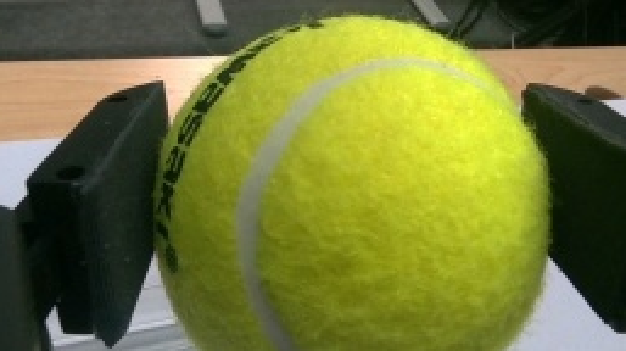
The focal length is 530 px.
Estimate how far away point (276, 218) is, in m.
0.060
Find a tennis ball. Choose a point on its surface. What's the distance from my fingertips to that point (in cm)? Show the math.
Where the fingertips would meet: pixel (332, 143), depth ≈ 10.8 cm
Tennis ball: pixel (354, 188), depth ≈ 6.0 cm
Forward = object depth - fingertip depth = 6.0 - 10.8 = -4.8 cm
Right of the fingertips ≈ 0.0 cm
Down from the fingertips ≈ 0.7 cm
Straight-line distance = √(forward² + right² + down²) = √((-4.8)² + 0.0² + 0.7²) = 4.9 cm
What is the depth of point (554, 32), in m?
1.621
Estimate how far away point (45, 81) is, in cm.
36.4
